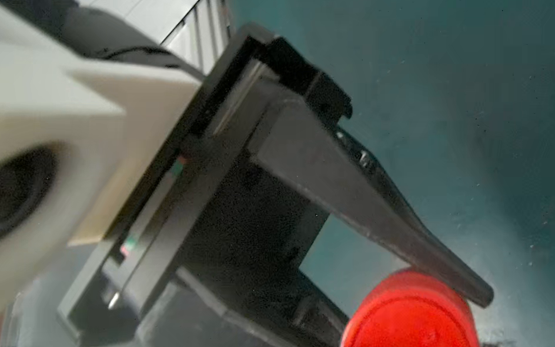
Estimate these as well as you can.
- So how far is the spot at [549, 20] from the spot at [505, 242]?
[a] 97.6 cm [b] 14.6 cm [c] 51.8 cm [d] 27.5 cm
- [b]
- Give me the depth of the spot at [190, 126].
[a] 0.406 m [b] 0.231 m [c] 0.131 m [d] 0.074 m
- [c]
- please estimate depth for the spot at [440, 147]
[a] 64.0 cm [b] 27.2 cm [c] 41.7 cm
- [b]
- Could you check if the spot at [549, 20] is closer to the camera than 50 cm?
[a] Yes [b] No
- [a]
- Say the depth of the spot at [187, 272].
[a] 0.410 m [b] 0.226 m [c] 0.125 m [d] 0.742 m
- [c]
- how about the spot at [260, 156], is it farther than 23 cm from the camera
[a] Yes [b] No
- [b]
